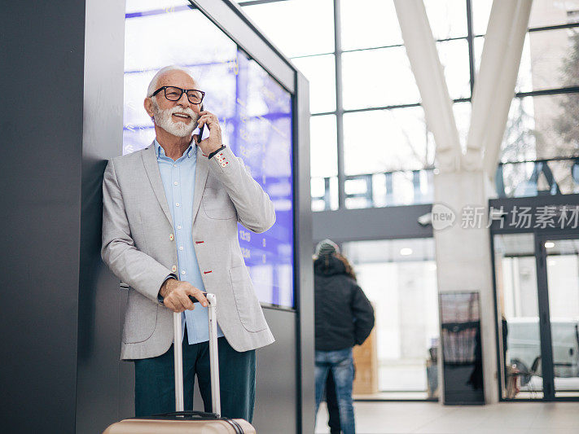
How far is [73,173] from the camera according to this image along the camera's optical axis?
2.28 metres

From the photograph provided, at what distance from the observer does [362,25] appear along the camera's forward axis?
42.7 feet

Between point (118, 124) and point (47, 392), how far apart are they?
936 mm

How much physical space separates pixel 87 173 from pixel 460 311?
859cm

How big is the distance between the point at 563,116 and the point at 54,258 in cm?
1105

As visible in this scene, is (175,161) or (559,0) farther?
(559,0)

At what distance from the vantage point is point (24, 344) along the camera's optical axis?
222cm

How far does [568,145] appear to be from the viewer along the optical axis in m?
11.7

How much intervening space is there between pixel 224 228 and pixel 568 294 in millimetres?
9020

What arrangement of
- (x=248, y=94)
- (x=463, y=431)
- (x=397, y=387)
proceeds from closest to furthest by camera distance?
(x=248, y=94) < (x=463, y=431) < (x=397, y=387)

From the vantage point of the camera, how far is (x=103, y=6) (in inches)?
98.9

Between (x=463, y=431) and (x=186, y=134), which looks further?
(x=463, y=431)

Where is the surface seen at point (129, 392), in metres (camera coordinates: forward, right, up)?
(2.69, -0.59, -0.64)

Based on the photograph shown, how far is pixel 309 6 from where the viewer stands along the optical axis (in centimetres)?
1344

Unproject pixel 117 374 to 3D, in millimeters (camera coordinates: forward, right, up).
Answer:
(2483, -583, -536)

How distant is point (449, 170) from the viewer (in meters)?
10.7

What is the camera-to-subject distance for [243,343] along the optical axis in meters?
2.30

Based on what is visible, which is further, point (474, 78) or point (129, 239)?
point (474, 78)

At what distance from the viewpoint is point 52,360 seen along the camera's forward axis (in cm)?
221

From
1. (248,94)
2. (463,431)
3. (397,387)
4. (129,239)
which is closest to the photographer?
(129,239)

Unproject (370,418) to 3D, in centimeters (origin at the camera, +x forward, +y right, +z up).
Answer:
(836, 92, -229)

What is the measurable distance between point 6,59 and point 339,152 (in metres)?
10.3

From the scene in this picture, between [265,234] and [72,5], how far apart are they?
2117 millimetres
